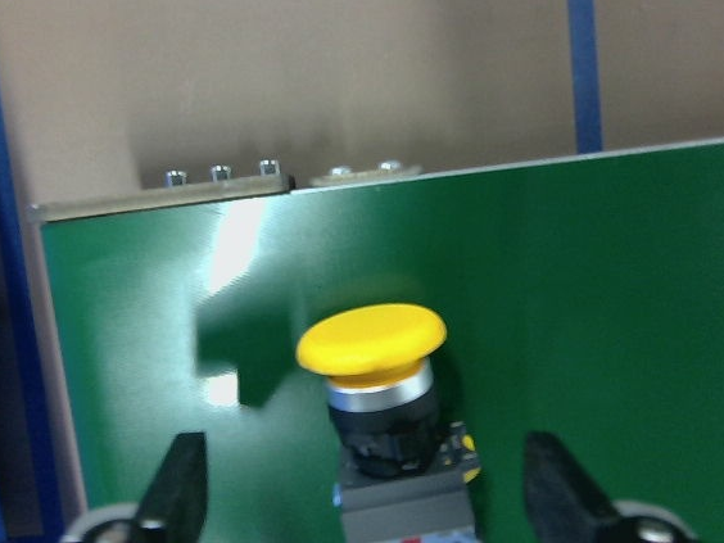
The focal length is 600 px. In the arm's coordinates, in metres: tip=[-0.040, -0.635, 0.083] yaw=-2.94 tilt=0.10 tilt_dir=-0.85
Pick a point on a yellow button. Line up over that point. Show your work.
Yellow button: pixel (375, 338)
Going straight down, the gripper lands at: (371, 446)
Offset right in the picture ≈ 0.002 m
Offset up in the picture ≈ 0.029 m
Picture right, in the arm's axes = (cos(yaw), sin(yaw)) = (cos(-2.94), sin(-2.94)) = (-0.980, -0.200)
Picture up, in the arm's axes = (-sin(yaw), cos(yaw)) = (0.200, -0.980)
Move = offset right × picture right + offset up × picture up = 0.002 × (-0.980, -0.200) + 0.029 × (0.200, -0.980) = (0.004, -0.029) m
Target = tip + move = (-0.040, -0.635) + (0.004, -0.029) = (-0.036, -0.664) m
Length of the move = √(0.004² + (-0.029)²) = 0.029 m
Lined up already (within 0.02 m)? 0.029 ≥ 0.02, so no
